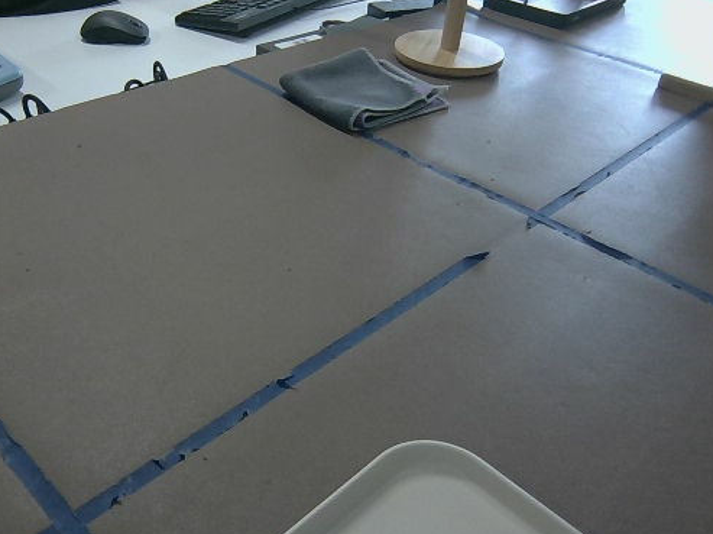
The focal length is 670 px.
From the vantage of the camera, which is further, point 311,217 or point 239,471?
point 311,217

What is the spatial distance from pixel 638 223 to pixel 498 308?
7.09 inches

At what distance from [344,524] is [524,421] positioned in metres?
0.12

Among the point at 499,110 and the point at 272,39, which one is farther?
the point at 272,39

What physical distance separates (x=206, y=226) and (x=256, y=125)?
180 millimetres

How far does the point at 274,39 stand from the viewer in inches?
45.77

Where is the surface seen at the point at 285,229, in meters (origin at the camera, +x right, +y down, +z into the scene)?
(-0.052, -0.028, 0.493)

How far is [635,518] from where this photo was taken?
0.32 m

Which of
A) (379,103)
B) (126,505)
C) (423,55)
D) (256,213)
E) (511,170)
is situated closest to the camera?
(126,505)

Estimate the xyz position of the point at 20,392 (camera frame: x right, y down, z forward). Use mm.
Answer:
(-177, 67, 344)

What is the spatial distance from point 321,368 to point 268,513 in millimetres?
99

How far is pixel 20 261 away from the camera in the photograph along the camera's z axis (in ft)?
1.42

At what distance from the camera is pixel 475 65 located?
2.565 ft

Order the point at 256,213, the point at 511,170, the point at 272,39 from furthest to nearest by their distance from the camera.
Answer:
the point at 272,39 → the point at 511,170 → the point at 256,213

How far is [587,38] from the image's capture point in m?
0.94

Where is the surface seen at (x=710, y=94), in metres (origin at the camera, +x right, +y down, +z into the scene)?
(0.387, -0.188, 0.767)

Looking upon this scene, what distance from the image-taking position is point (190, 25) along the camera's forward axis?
1.17 meters

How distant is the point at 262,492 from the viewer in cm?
31.0

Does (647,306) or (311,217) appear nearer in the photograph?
(647,306)

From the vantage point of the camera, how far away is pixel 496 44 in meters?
0.85

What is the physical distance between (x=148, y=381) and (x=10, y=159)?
29.1 centimetres

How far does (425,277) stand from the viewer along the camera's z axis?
462mm

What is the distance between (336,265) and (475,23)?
0.62 metres
